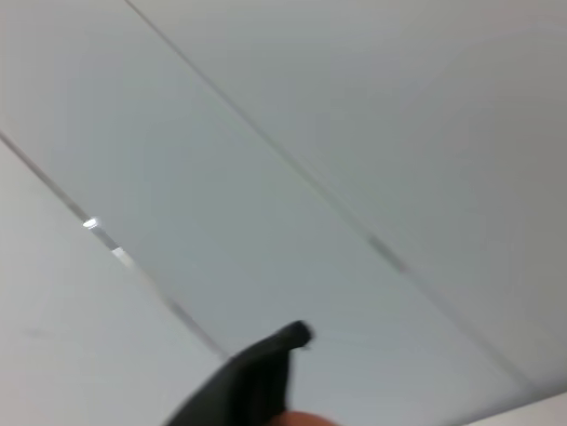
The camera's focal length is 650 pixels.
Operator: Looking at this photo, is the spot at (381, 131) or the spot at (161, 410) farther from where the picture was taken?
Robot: spot at (161, 410)
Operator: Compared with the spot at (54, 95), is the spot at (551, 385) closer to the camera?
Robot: Yes
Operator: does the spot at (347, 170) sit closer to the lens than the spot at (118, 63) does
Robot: Yes
